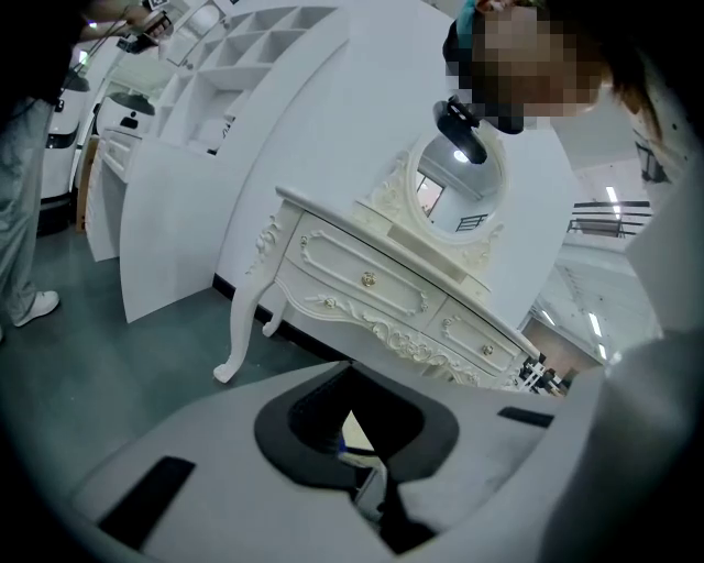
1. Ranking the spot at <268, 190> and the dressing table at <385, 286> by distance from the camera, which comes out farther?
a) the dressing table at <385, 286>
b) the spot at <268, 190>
b
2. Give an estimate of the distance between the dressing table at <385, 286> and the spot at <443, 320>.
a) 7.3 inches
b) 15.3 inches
a
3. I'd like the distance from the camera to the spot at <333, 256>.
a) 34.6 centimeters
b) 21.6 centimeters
a
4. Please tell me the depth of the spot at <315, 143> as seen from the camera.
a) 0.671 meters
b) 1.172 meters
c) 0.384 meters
a
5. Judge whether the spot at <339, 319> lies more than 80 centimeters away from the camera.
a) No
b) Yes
a
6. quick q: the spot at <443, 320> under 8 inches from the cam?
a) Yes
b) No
b
